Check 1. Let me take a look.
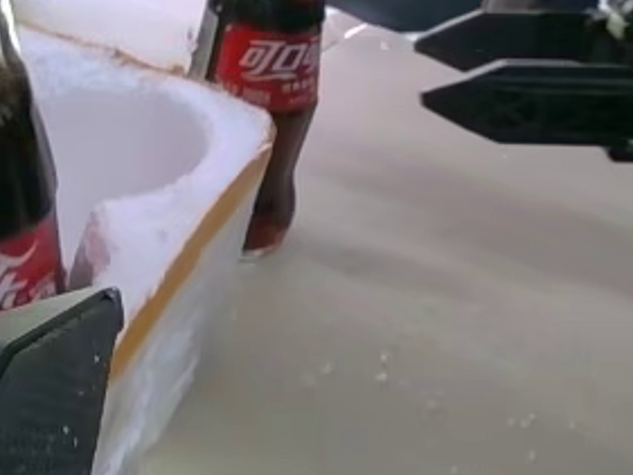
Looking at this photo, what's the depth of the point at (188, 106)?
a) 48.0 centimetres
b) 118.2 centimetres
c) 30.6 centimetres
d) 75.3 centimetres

c

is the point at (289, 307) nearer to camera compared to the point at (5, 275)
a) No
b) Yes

a

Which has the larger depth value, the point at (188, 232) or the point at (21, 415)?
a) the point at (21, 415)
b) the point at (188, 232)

b

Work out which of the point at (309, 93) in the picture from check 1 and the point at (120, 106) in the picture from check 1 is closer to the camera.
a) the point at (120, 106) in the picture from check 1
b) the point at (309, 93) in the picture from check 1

a

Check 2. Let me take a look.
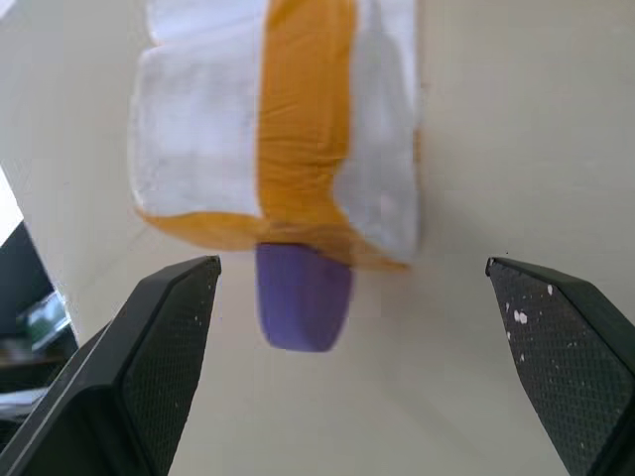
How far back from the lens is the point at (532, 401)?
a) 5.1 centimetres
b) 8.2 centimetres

b

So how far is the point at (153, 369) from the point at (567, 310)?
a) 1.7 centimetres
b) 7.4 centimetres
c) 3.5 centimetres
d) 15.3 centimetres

b

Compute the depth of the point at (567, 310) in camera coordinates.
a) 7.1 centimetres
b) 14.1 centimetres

a

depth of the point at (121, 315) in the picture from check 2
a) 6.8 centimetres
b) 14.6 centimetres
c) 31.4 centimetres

a

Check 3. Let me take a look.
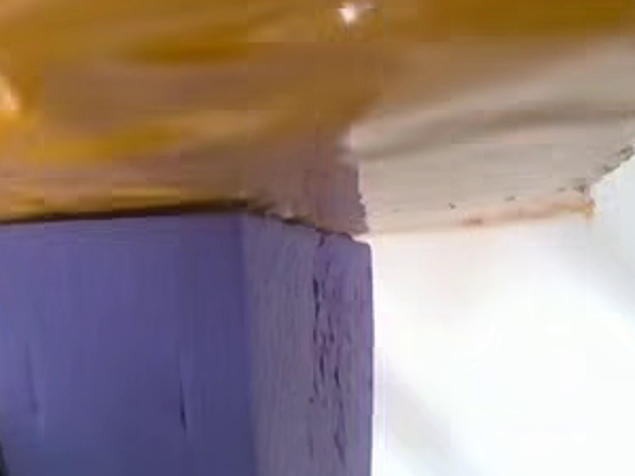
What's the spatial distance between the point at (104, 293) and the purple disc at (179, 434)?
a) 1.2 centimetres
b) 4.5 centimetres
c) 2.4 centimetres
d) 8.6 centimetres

a

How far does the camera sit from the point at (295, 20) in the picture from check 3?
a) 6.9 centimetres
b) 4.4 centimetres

b

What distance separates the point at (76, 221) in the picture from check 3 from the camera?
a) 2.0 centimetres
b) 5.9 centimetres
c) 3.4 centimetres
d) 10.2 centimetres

b

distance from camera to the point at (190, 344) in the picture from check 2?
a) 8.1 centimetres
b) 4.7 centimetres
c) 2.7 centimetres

a

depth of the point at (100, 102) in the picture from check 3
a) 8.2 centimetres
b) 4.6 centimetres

b

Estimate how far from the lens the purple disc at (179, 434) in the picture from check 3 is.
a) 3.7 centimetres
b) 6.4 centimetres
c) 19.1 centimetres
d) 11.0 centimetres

b

